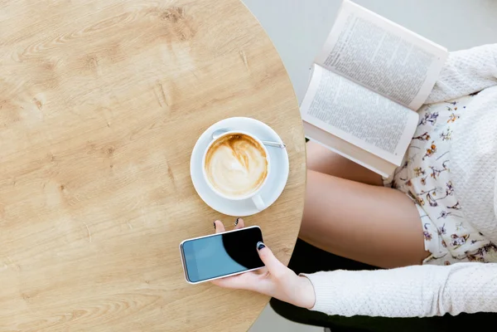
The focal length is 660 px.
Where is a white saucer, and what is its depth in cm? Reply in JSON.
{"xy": [271, 182], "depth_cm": 105.2}
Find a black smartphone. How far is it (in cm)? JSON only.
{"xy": [221, 255], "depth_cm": 102.1}
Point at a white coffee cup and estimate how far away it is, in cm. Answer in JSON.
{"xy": [252, 193], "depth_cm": 99.5}
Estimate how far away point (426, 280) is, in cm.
110.3
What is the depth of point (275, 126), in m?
1.06
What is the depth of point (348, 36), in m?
1.26
